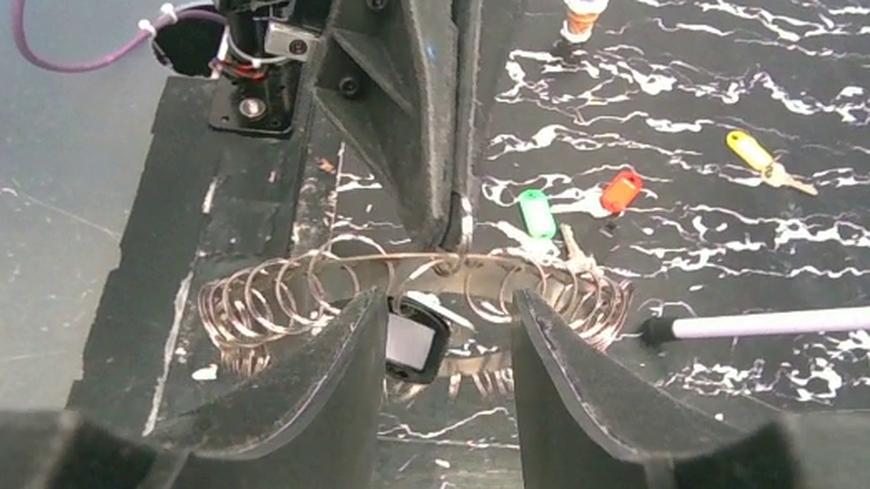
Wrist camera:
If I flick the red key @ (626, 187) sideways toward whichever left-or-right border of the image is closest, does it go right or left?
right
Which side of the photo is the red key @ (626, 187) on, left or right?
right
